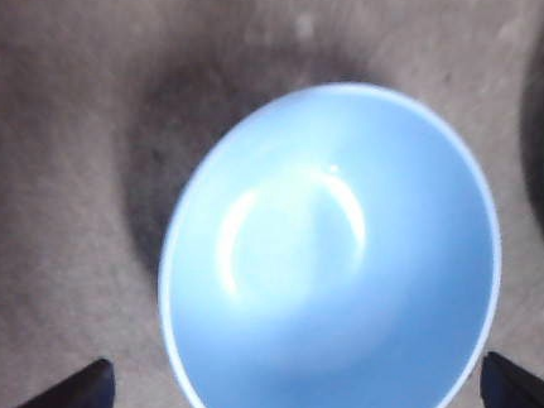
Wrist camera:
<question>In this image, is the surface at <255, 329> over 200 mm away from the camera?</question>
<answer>yes</answer>
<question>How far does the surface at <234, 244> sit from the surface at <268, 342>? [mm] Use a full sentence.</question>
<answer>As the crow flies, the surface at <268, 342> to the surface at <234, 244> is 46 mm.</answer>
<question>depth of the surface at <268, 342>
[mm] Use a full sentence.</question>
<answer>The surface at <268, 342> has a depth from the camera of 245 mm.</answer>
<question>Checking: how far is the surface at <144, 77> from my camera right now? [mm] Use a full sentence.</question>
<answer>The distance between the lens and the surface at <144, 77> is 226 mm.</answer>
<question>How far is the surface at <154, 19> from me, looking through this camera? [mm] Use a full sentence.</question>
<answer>From the lens, the surface at <154, 19> is about 227 mm away.</answer>
